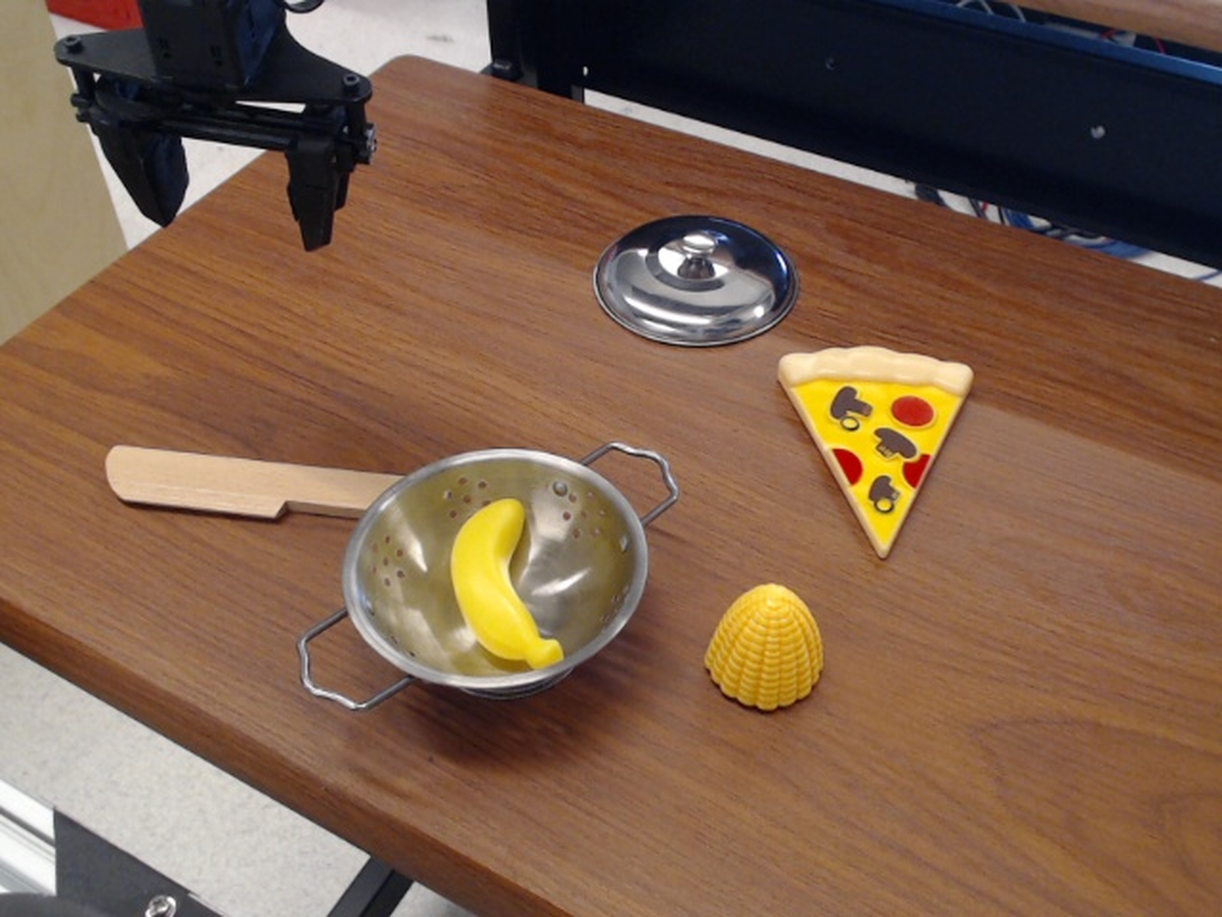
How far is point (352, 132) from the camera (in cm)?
38.6
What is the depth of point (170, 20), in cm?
34.7
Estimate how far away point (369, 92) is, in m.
0.375
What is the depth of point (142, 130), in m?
0.386
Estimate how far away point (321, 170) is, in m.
0.386
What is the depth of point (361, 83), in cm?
37.7
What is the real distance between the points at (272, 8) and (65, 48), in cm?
6.6
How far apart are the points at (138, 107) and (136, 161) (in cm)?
1.8
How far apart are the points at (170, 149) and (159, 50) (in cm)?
6.3
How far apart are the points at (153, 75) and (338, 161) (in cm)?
6.2
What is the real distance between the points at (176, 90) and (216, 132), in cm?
2.4
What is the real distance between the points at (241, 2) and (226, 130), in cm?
5.0
